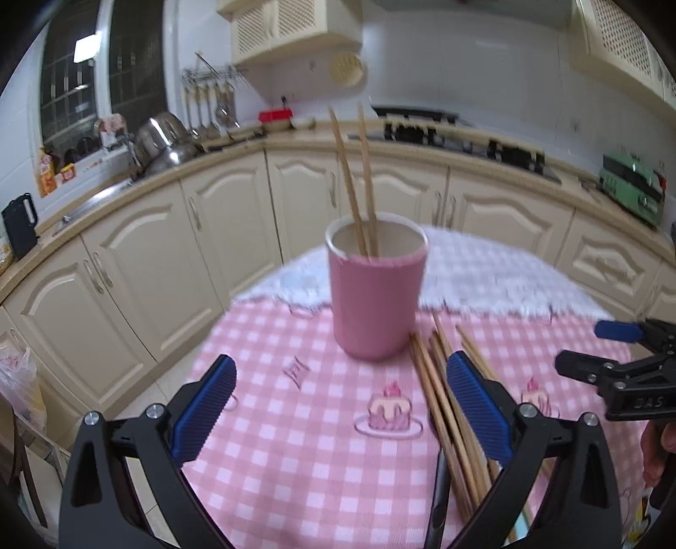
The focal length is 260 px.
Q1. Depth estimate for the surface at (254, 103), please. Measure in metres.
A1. approximately 1.381 m

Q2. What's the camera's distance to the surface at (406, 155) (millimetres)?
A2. approximately 714 mm

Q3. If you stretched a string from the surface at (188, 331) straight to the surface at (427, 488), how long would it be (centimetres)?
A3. approximately 116.6 cm

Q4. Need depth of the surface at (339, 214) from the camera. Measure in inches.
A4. approximately 39.8 in

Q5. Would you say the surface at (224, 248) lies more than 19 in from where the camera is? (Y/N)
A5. Y

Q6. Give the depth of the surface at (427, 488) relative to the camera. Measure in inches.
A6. approximately 5.4 in

